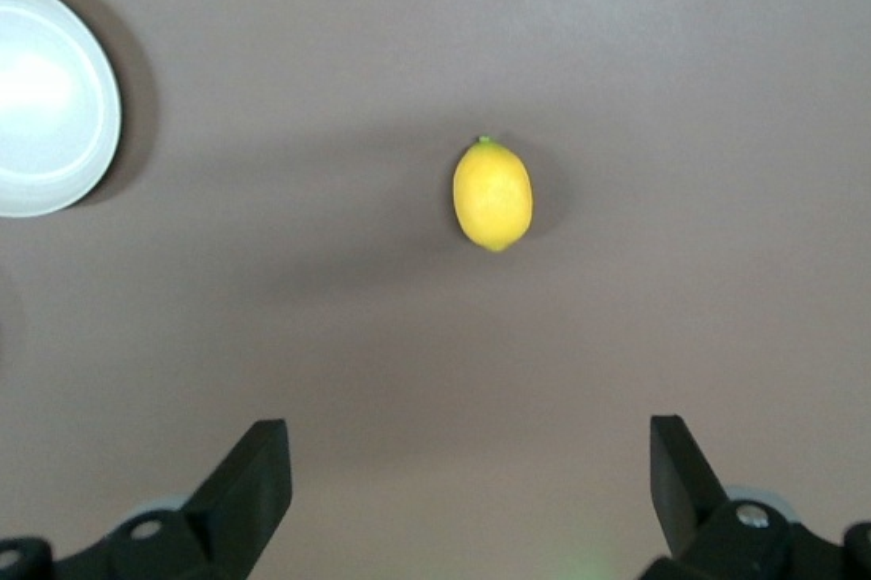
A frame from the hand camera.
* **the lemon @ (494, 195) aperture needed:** 0.064 metres
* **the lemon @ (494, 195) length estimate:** 0.091 metres
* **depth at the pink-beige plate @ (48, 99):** 0.509 metres
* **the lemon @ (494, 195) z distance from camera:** 0.474 metres
